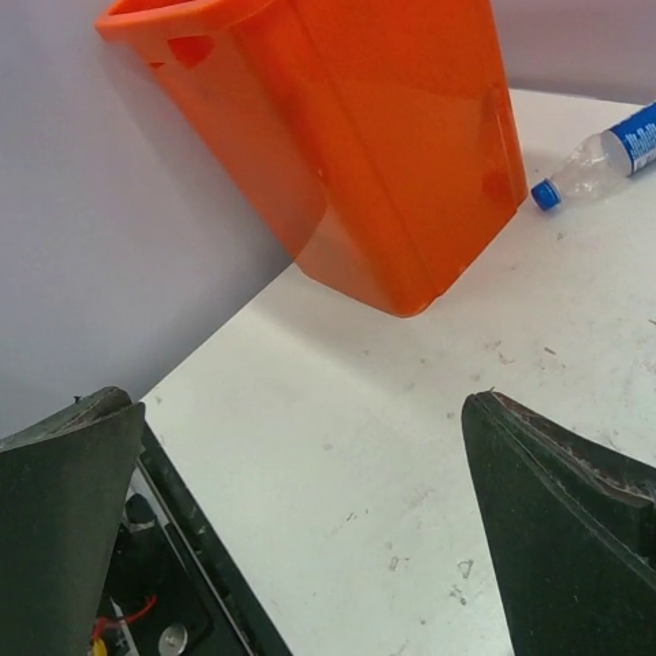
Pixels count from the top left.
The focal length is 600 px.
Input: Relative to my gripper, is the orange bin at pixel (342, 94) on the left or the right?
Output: right
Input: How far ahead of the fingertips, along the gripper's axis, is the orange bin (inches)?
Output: 14.6
